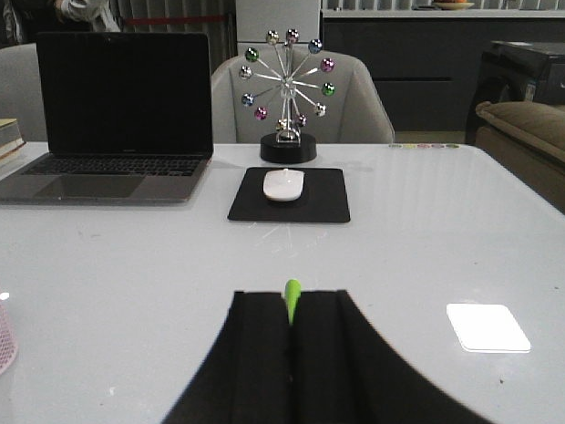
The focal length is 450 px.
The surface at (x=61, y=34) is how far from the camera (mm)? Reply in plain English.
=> The estimated depth of the surface at (x=61, y=34) from the camera is 761 mm.
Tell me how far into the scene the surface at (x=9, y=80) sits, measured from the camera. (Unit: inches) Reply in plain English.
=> The surface at (x=9, y=80) is at a depth of 44.4 in.
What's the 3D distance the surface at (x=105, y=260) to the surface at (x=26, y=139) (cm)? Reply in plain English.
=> In the real scene, the surface at (x=105, y=260) and the surface at (x=26, y=139) are separated by 85.3 cm, point to point.
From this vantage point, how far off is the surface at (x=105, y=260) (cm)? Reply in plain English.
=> The surface at (x=105, y=260) lies at roughly 50.7 cm from the camera.
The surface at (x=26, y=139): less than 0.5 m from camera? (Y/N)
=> N
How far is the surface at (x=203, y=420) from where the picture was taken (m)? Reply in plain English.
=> The range from the camera to the surface at (x=203, y=420) is 0.072 m.
